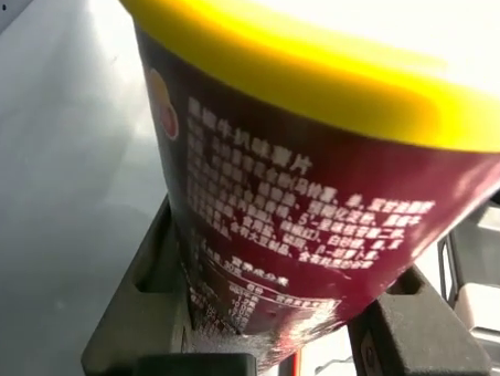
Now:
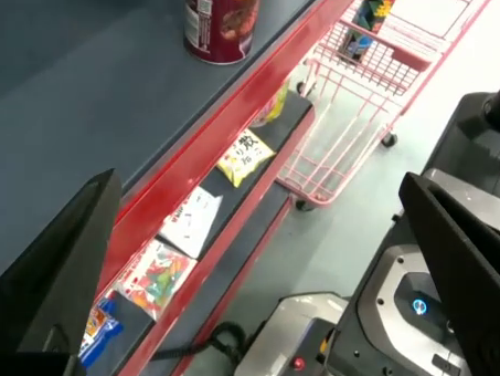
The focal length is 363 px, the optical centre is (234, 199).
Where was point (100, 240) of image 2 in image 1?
on the gripper
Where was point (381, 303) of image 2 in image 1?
out of view
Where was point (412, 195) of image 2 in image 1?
on the gripper
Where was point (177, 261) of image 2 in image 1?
out of view
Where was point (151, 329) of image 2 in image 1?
out of view
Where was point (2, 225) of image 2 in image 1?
out of view
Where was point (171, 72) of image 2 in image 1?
out of view
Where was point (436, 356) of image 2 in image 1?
out of view
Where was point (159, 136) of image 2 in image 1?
out of view
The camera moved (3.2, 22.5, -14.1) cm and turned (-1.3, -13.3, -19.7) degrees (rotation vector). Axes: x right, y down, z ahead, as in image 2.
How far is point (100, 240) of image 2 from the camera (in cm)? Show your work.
Same point in image 1: it moves with the camera, so can't triangulate
Depth ≈ 10.7 cm
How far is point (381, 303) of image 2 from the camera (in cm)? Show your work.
Same point in image 1: out of view, so can't triangulate
Depth ≈ 38.5 cm
